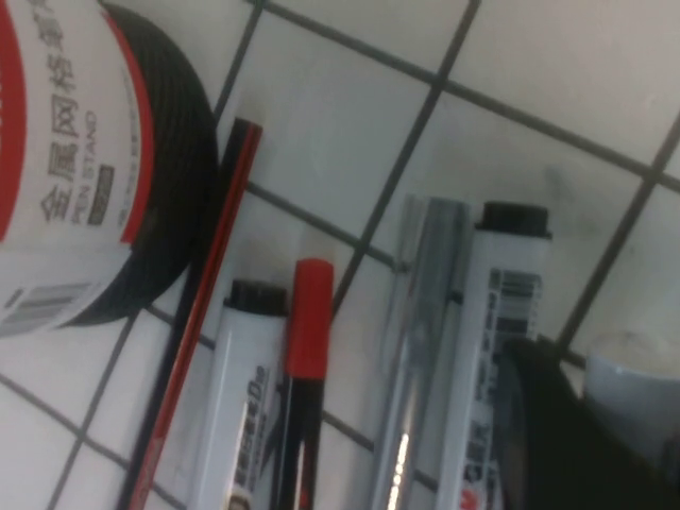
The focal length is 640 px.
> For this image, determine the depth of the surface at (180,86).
about 15.4 cm
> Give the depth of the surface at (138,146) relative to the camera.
about 13.6 cm
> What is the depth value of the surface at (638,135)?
about 13.2 cm
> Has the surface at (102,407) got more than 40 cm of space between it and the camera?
nope
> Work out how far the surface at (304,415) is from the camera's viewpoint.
about 15.4 cm
